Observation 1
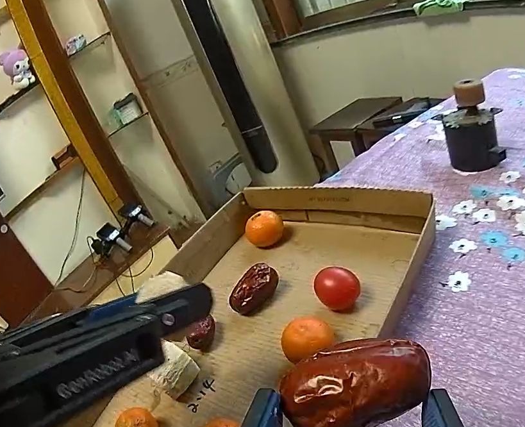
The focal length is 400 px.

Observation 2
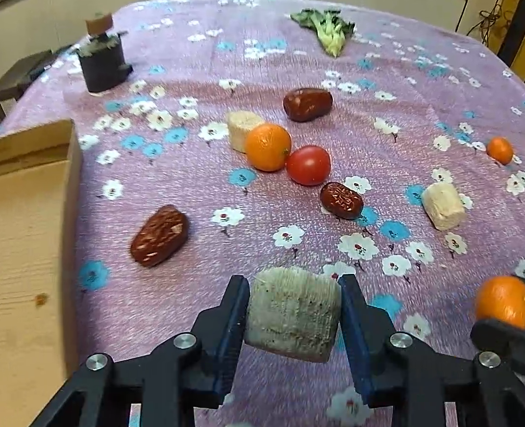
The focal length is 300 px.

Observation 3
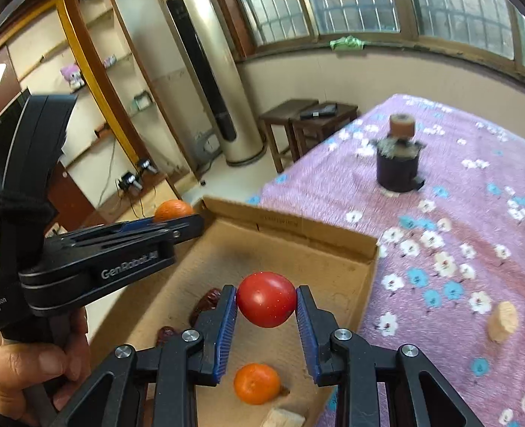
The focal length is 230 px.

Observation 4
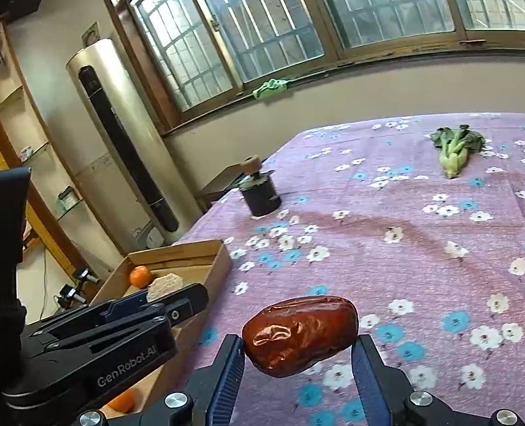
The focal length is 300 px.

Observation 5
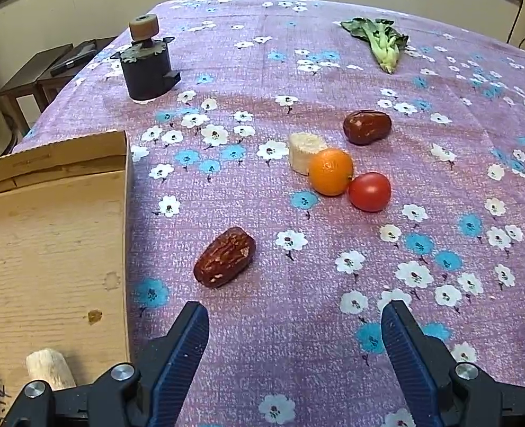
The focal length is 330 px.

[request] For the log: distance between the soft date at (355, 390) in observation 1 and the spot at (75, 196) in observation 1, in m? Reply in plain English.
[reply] roughly 2.11 metres
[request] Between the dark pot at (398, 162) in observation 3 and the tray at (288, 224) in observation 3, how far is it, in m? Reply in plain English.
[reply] I'd say 0.15 metres.
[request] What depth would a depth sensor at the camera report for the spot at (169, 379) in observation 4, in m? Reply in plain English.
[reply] About 0.25 metres.
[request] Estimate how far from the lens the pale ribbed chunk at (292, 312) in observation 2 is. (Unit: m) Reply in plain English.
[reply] Estimated at 0.10 metres.
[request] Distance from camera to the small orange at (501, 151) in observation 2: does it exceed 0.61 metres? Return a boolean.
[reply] False
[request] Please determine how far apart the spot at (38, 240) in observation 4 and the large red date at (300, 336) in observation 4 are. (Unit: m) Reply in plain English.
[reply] Straight line: 2.22 metres.
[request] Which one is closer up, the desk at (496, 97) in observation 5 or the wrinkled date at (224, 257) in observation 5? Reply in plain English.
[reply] The wrinkled date is closer.
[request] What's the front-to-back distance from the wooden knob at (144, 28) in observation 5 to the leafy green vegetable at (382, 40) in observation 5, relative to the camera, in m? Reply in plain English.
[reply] By about 0.10 metres.
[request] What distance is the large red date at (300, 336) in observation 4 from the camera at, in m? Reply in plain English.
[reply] It's 0.11 metres away.
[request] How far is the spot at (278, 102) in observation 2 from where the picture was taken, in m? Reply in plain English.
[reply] Looks like 0.29 metres.
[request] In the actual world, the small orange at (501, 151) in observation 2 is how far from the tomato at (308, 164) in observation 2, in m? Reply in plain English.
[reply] Around 0.23 metres, point to point.
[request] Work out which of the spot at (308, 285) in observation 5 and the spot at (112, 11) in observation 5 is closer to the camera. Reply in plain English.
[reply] Should be the spot at (308, 285) in observation 5.
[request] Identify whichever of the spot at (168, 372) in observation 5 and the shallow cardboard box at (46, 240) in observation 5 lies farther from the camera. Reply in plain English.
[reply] I think the shallow cardboard box at (46, 240) in observation 5.
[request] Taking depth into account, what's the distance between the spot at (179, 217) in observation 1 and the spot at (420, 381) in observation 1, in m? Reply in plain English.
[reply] I'd say 2.20 metres.
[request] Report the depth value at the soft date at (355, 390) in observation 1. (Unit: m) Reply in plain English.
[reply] About 0.10 metres.
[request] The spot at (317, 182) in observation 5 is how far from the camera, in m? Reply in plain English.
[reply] That's 0.24 metres.
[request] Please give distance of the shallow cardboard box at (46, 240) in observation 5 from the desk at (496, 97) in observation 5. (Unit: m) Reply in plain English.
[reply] Best guess: 0.57 metres.
